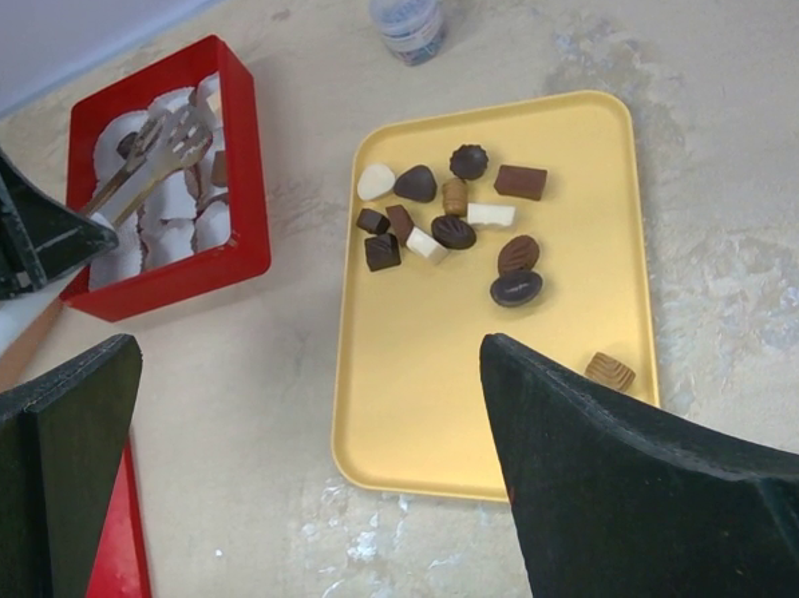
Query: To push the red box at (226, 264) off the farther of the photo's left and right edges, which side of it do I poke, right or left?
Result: left
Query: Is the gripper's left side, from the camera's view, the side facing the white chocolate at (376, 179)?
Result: no
